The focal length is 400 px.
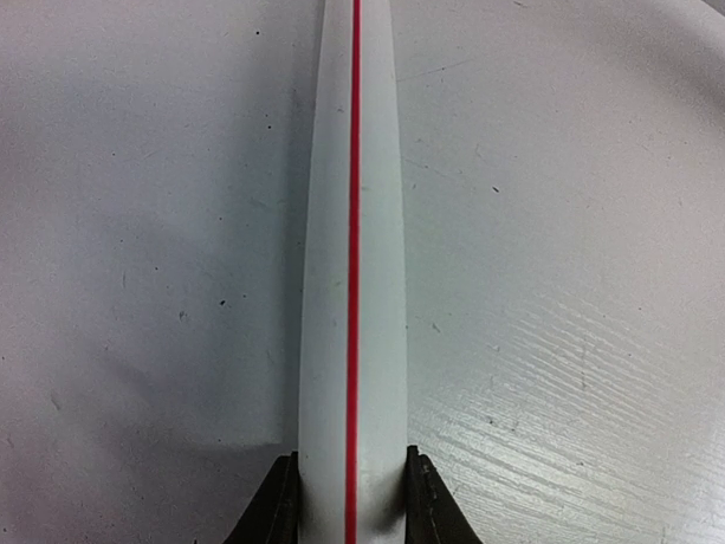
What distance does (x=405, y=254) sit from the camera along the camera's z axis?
116 millimetres

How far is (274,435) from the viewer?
100 millimetres

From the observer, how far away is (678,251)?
0.389ft

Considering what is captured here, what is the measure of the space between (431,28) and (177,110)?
11.0 cm

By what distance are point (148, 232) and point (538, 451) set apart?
13.6cm

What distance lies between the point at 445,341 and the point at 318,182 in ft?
0.198

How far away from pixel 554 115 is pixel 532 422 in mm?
111

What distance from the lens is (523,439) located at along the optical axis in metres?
0.100

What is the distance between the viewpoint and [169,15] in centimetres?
15.5

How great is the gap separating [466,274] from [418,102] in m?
0.066

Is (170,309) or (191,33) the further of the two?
(191,33)

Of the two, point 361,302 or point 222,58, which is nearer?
point 361,302

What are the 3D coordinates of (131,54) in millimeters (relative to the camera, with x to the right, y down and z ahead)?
(-106, -100, 146)

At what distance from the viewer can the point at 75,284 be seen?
111mm

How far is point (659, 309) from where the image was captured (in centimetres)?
11.2

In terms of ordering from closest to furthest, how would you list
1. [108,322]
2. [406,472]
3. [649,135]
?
[406,472], [108,322], [649,135]

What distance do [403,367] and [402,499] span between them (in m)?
0.035

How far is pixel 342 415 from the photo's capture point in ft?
0.316

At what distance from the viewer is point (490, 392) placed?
0.341 ft

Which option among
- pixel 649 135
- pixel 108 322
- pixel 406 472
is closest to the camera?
pixel 406 472

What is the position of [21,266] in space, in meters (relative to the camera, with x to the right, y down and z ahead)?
(-0.127, -0.001, 0.113)

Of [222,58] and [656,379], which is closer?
[656,379]

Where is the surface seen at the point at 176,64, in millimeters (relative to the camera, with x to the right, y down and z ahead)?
(-78, -87, 142)
